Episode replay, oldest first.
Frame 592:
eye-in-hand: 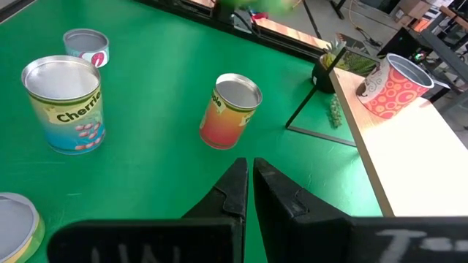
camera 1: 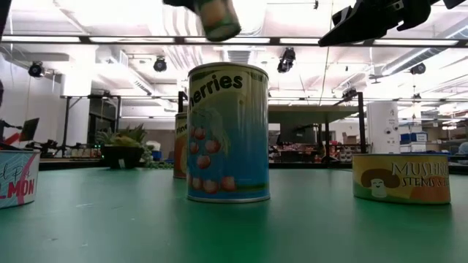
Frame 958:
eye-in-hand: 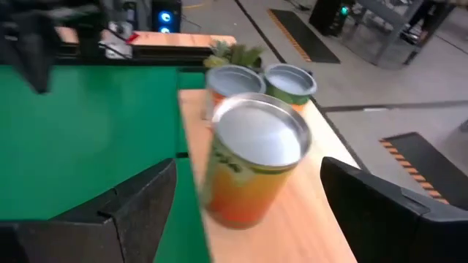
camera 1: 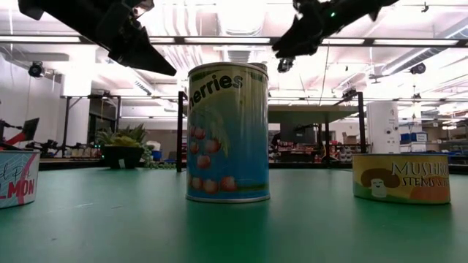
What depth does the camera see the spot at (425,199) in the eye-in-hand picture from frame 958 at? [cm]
The depth is 6.8 cm.
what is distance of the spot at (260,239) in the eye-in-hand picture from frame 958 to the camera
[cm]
Roughly 21.1 cm from the viewpoint.
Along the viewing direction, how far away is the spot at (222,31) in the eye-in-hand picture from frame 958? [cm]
About 282.8 cm.
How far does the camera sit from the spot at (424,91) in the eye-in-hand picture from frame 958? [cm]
The depth is 254.5 cm.
